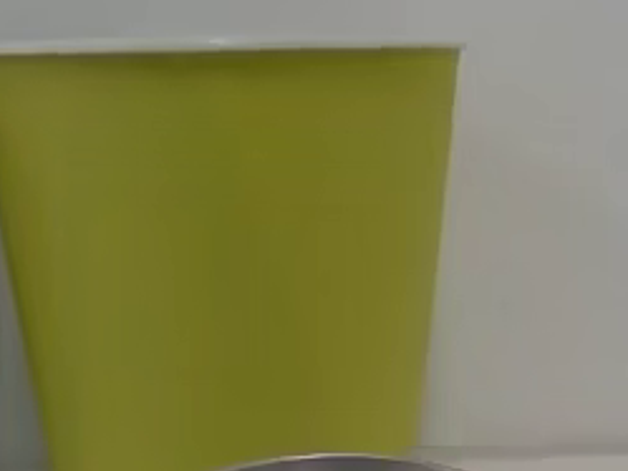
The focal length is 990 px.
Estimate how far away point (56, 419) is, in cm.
39.6
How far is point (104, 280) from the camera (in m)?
0.350
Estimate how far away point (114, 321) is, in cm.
35.6
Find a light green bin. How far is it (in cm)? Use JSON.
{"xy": [175, 268], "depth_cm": 34.3}
